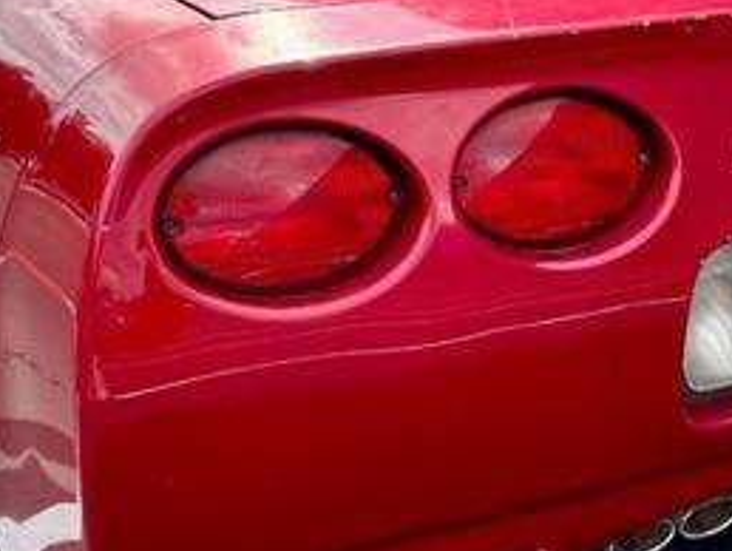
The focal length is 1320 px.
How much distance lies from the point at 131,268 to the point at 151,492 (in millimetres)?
236

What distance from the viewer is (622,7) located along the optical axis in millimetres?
1473

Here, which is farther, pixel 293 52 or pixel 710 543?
pixel 710 543

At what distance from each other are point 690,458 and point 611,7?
57cm

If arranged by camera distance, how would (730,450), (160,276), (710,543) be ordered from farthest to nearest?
1. (710,543)
2. (730,450)
3. (160,276)

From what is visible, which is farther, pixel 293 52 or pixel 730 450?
pixel 730 450

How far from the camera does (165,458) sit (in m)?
1.37

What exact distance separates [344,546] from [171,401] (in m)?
0.28

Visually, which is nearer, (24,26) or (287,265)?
(287,265)

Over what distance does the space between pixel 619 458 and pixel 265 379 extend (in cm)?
46

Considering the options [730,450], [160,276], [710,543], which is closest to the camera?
[160,276]

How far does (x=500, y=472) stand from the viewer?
1502 mm

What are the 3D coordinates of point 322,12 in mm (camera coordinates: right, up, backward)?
(-47, 284, -1439)

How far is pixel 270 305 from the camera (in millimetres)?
1376

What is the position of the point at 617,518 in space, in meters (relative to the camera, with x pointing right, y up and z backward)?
(0.31, -0.30, -1.62)

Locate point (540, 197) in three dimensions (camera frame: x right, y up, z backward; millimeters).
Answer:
(193, 87, -1453)

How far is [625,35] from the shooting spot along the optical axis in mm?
1436

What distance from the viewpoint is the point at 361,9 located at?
1448mm

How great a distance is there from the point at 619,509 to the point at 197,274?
618 millimetres

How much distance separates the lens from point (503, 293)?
1.42 m

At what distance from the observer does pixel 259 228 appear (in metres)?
1.37

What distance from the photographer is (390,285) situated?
1388 mm

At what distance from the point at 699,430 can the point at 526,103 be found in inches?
18.5
